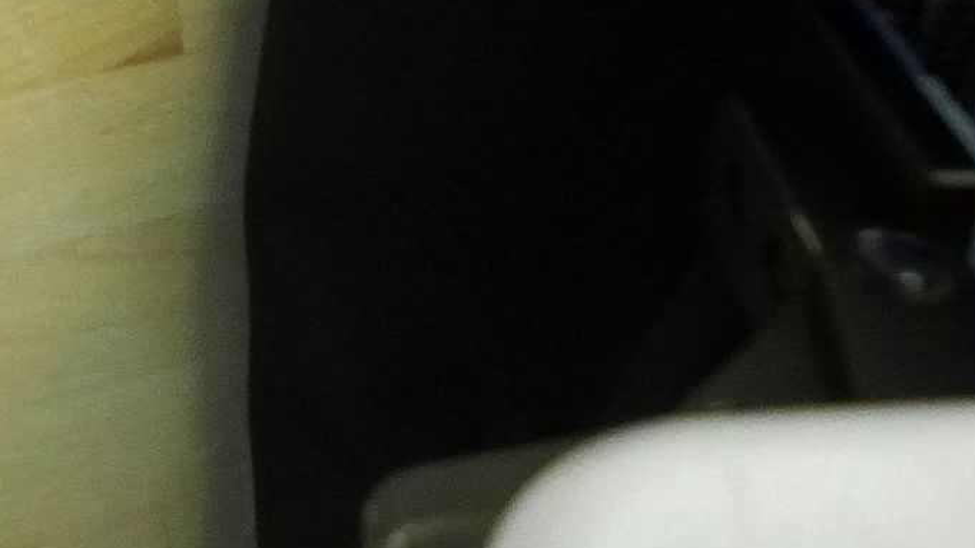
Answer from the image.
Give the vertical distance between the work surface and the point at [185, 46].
0.0 cm
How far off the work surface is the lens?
21.2 cm
